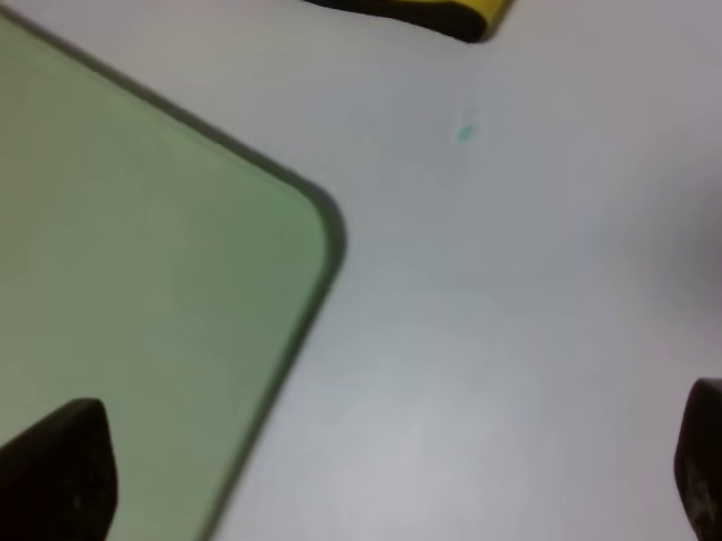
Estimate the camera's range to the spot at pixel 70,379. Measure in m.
The spot at pixel 70,379 sits about 0.453m away.

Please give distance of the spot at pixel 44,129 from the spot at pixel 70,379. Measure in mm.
About 170mm.

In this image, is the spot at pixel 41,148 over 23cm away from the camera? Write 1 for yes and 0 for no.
1

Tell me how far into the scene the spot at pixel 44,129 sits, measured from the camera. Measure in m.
Roughly 0.469m from the viewpoint.

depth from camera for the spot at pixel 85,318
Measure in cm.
Estimated at 44.9cm.

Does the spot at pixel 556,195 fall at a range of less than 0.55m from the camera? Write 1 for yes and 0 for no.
1

